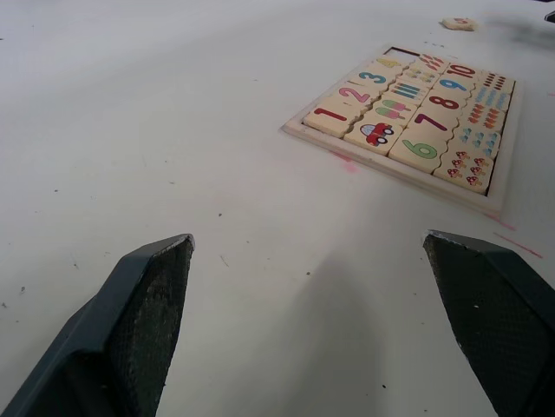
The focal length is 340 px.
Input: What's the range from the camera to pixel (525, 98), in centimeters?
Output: Approximately 28.1 cm
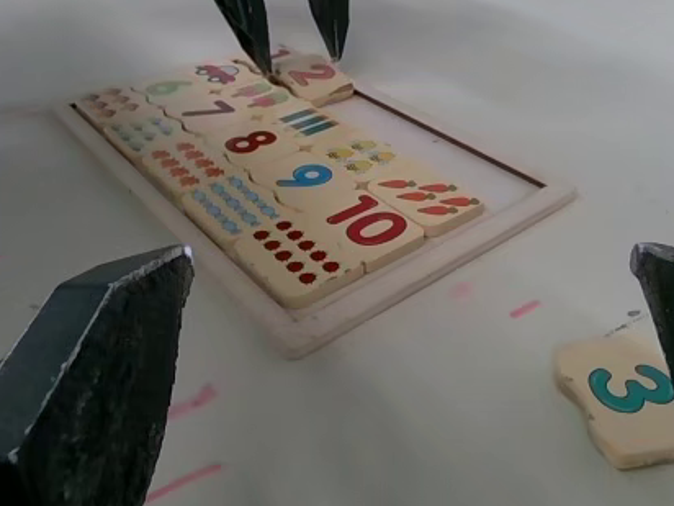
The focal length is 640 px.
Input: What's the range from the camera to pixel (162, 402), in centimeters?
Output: Approximately 9.0 cm
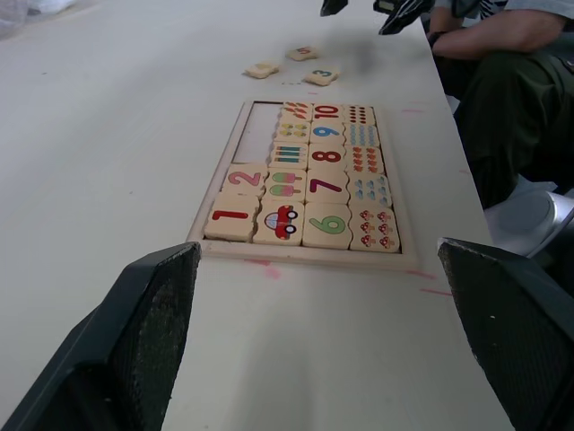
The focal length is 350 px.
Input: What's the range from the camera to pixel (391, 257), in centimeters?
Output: Approximately 19.9 cm
